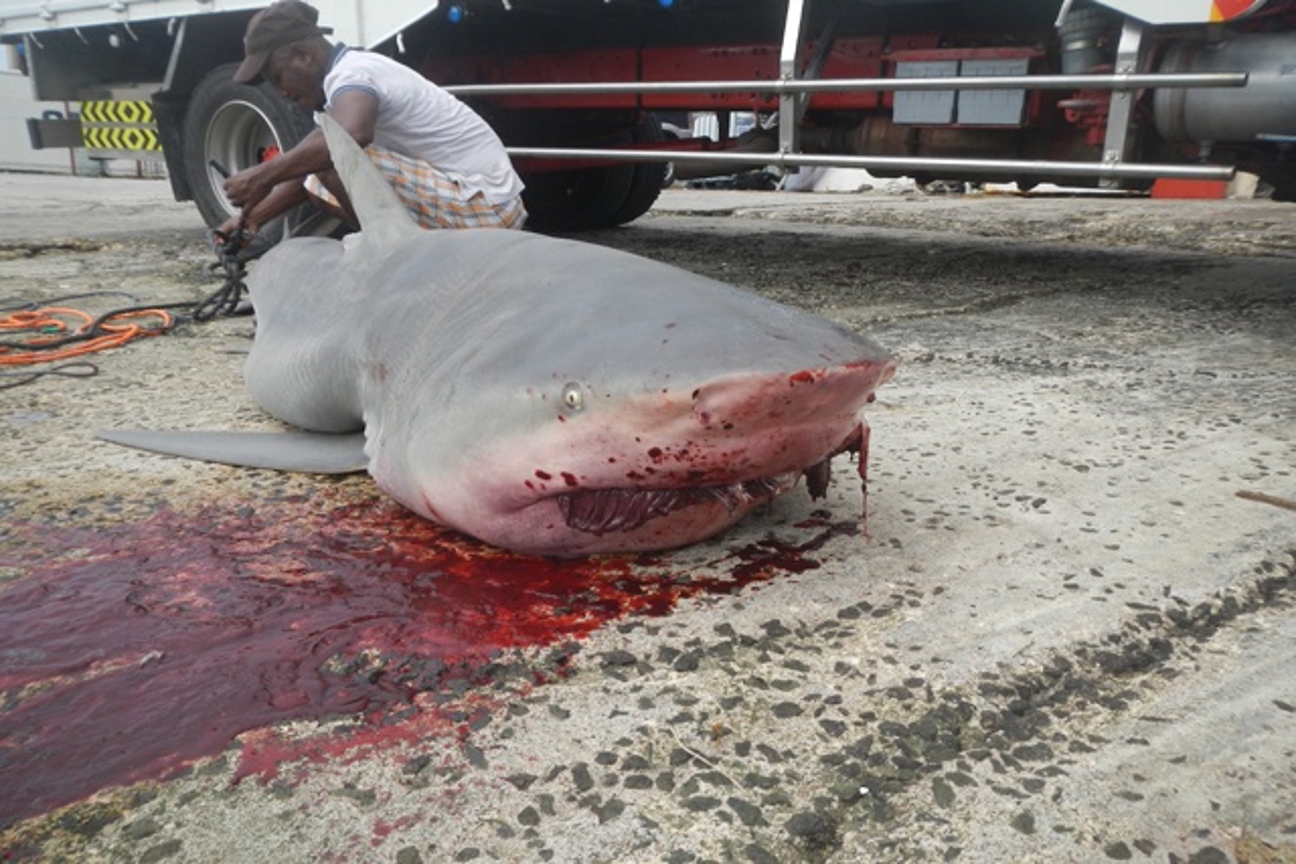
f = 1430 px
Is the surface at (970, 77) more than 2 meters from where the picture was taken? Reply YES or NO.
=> YES
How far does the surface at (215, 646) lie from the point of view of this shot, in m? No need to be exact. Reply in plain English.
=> Its depth is about 1.8 meters.
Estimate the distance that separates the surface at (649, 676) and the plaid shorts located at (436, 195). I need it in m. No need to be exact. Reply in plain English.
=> Close to 1.9 meters.
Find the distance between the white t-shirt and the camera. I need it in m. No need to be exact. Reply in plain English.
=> Depth: 3.4 meters.
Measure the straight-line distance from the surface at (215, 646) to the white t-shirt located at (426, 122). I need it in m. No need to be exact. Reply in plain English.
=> Best guess: 1.9 meters.
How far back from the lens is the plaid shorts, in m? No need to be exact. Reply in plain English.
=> The depth is 3.4 meters.
